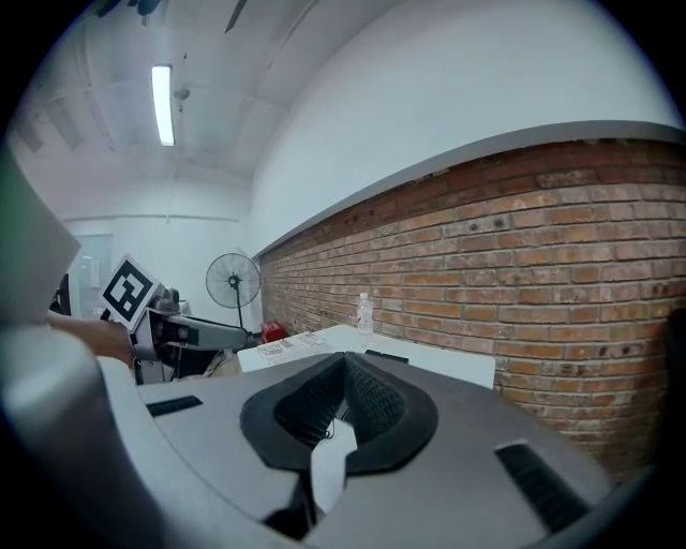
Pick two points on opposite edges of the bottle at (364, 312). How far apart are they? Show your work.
Physical size ~ 21.2 cm
Endpoints: (364, 293), (364, 342)
Size in the image = 342 - 293 = 49 px
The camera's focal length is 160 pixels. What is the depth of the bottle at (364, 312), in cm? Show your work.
Depth = focal length * physical size / size in the image = 160 * 21.2 / 49 = 69.2 cm
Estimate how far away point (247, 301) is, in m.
2.331
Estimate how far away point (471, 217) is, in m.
0.467
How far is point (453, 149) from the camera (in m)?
0.372
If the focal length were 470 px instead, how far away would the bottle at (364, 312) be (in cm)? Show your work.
Depth = focal length * physical size / size in the image = 470 * 21.2 / 49 = 203.3 cm
